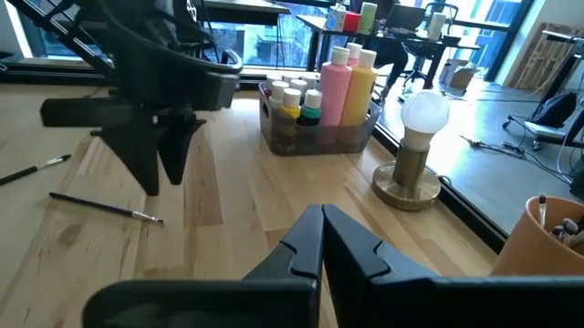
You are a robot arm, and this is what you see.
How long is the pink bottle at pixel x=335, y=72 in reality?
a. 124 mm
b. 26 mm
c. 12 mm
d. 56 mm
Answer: a. 124 mm
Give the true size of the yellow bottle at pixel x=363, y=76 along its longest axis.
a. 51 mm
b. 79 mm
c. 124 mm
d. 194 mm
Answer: c. 124 mm
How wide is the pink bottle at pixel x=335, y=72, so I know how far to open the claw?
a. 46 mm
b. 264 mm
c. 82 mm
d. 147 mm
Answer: a. 46 mm
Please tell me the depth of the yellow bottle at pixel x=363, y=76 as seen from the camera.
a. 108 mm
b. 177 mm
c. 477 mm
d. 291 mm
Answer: c. 477 mm
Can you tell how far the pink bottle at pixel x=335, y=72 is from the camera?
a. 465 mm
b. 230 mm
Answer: a. 465 mm
